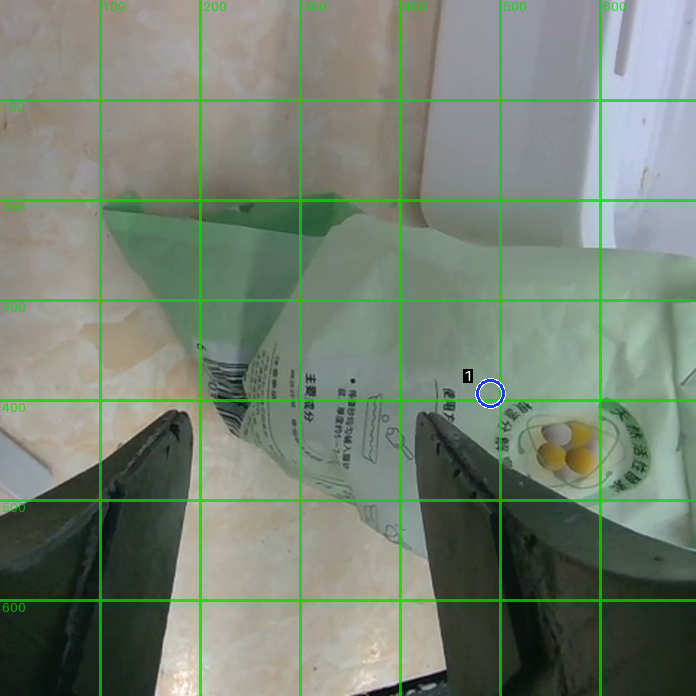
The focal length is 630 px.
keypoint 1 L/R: Right
